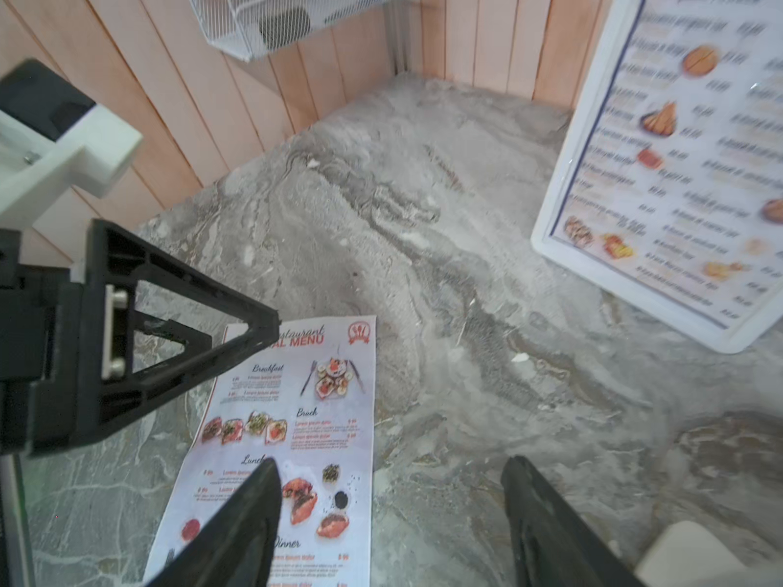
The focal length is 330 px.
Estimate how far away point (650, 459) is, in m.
0.210
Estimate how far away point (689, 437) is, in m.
0.214
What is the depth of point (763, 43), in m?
0.163
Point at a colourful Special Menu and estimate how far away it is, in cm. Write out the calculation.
Pixel: (290, 406)
Edge pixels: (190, 447), (371, 453)
Apparent size = √((371 - 190)² + (453 - 447)²) = 181 px
Actual size ≈ 14.1 cm
Depth = focal length · actual size / apparent size = 330 · 14.1 / 181 = 25.7 cm
